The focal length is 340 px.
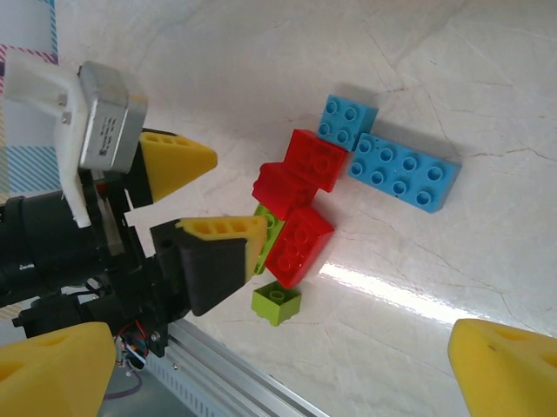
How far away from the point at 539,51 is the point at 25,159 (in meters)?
0.776

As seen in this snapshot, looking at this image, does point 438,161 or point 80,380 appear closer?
point 80,380

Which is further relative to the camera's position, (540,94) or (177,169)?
(177,169)

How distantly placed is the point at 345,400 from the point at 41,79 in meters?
0.312

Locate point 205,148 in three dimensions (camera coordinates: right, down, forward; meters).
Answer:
(-0.055, -0.050, 0.276)

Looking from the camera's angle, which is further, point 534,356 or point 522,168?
point 522,168

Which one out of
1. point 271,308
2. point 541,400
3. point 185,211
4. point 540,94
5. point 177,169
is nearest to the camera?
point 541,400

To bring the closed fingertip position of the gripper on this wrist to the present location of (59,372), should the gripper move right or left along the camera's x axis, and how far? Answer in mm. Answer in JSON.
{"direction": "left", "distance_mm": 47}

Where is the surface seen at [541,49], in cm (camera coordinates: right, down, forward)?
(14.2, -8.5, 18.0)

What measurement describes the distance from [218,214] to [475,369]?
308mm

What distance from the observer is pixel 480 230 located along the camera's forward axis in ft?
0.685

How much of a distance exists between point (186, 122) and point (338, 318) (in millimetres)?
262

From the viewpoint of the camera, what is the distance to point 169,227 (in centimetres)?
18.0

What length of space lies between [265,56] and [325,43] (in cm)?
6.3

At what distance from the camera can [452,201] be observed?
0.217 meters

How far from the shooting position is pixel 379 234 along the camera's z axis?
0.828 feet

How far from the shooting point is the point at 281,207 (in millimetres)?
270

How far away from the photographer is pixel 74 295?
472 millimetres

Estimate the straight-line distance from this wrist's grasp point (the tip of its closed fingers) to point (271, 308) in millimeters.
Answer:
205

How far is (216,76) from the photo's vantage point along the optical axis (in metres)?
0.344

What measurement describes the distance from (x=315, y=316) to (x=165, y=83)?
1.017ft

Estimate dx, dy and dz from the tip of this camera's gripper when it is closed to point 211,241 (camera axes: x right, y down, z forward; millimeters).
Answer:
(-35, -18, 89)

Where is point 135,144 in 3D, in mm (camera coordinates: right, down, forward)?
(-70, -33, 172)

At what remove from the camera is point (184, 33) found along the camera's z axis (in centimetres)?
36.8

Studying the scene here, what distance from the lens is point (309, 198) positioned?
280 millimetres

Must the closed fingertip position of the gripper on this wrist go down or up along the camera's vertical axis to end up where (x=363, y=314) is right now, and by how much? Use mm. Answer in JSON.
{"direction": "down", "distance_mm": 48}

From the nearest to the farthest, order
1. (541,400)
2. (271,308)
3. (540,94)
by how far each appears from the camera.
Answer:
(541,400) < (540,94) < (271,308)
